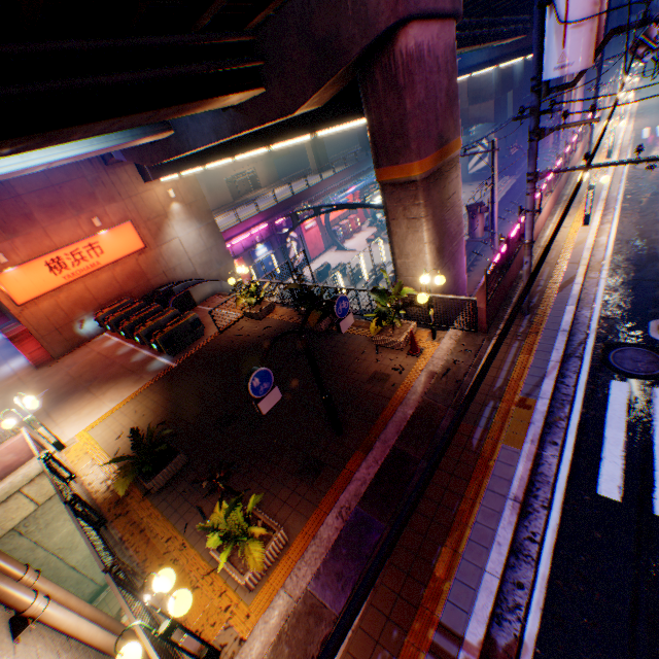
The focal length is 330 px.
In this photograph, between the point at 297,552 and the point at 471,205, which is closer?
the point at 297,552

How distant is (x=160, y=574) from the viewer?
14.8 ft

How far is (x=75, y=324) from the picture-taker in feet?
57.8

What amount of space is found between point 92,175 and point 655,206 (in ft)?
88.1

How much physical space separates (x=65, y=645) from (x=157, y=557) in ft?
7.95

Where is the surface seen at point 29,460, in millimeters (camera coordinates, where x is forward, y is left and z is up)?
(10656, 9707, -4246)

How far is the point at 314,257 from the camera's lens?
3709 cm

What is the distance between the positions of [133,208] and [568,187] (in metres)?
24.5

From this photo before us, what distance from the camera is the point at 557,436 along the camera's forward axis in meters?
7.11

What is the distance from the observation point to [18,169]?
9703 mm

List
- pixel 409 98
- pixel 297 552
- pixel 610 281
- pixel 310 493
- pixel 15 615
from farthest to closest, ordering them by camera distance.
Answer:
pixel 610 281 → pixel 409 98 → pixel 310 493 → pixel 297 552 → pixel 15 615

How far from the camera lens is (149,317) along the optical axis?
16297mm

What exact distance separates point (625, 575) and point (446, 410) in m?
3.91

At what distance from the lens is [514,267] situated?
11711 millimetres

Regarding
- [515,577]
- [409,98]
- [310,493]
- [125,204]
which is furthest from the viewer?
[125,204]

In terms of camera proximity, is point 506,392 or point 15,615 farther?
point 506,392

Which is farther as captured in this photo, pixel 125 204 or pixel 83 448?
pixel 125 204

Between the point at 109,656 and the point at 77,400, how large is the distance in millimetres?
10608

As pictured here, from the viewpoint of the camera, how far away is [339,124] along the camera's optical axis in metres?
10.3

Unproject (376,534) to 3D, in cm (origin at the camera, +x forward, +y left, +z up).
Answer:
(619, -88, -386)

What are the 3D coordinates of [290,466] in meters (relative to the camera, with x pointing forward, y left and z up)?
(7.84, 0.92, -3.27)

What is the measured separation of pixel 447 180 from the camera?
33.4ft

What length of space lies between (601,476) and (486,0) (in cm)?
2238
